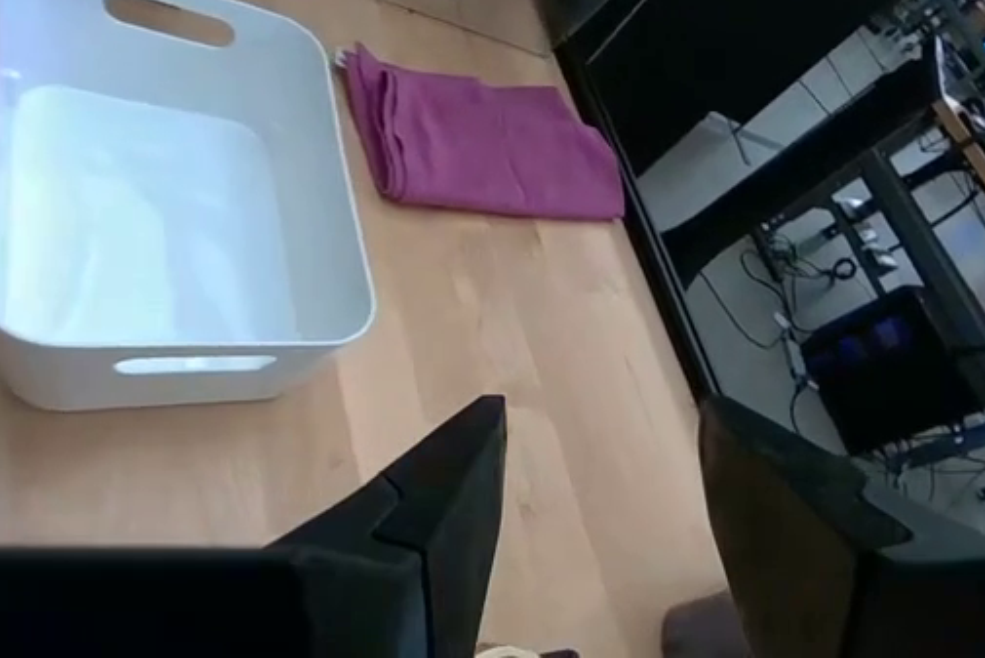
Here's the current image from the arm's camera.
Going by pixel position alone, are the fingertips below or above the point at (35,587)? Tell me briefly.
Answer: In the 2D image, the fingertips are above the point at (35,587).
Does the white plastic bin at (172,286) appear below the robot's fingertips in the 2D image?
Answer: No.
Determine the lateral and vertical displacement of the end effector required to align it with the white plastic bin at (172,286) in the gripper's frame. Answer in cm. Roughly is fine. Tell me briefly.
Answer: Move 20 centimetres left and 4 centimetres down.
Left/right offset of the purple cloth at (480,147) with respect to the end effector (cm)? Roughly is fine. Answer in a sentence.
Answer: The left/right gap between the gripper fingers and the purple cloth at (480,147) measures 6 centimetres left.
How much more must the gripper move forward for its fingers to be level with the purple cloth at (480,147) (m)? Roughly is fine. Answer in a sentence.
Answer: The forward distance from the fingertips along the gripper's pointing direction to the purple cloth at (480,147) is 0.41 metres.
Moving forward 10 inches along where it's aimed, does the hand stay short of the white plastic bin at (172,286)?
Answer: no
